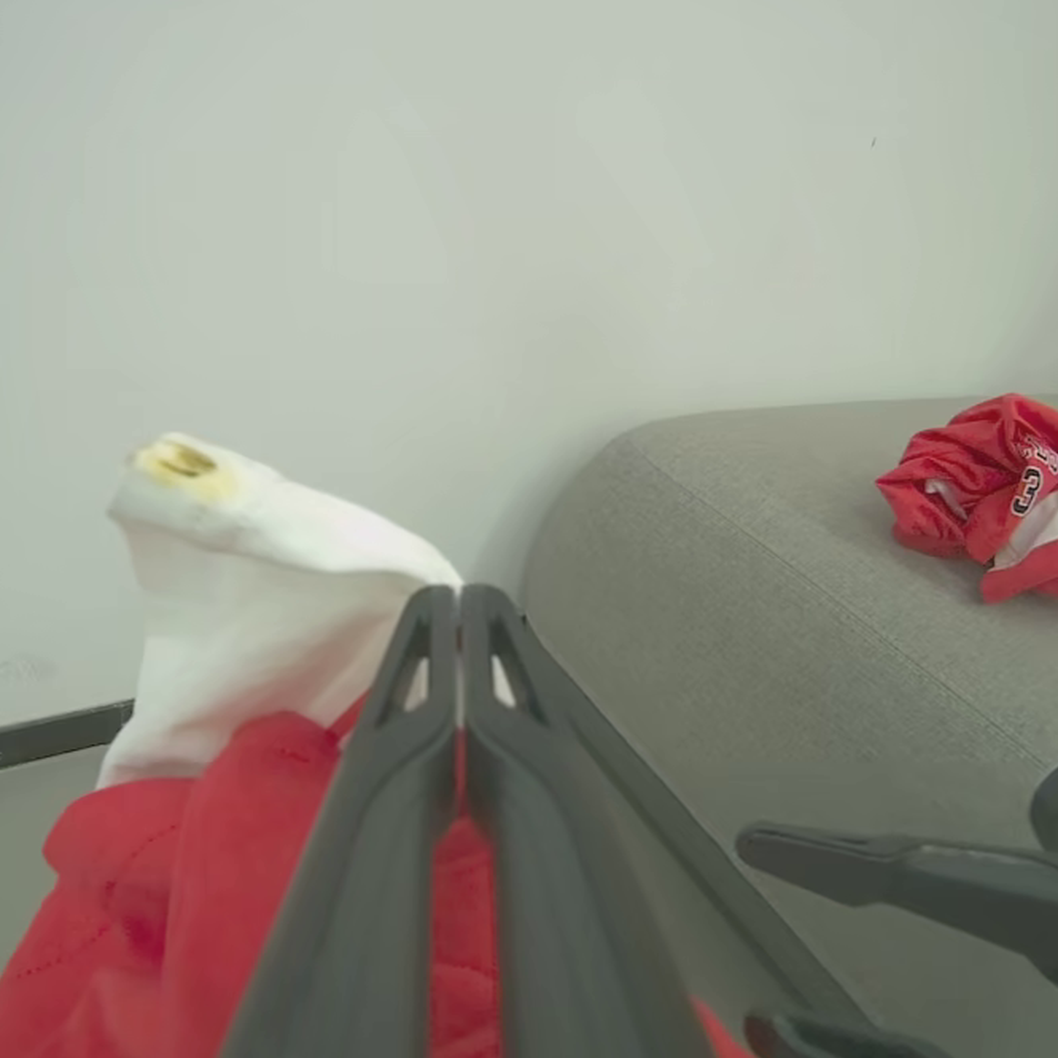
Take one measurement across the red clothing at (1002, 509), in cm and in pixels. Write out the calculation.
Real size ≈ 12.6 cm
Edges: (984, 402), (1017, 593)
Apparent size = √((1017 - 984)² + (593 - 402)²) = 194 px
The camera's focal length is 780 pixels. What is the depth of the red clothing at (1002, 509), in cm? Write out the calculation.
Depth = focal length · real size / apparent size = 780 · 12.6 / 194 = 50.7 cm
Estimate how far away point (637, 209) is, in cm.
62.8
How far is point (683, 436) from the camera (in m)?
0.67
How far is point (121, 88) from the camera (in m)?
0.41
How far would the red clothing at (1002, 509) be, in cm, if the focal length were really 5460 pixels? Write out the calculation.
Depth = focal length · real size / apparent size = 5460 · 12.6 / 194 = 354.6 cm
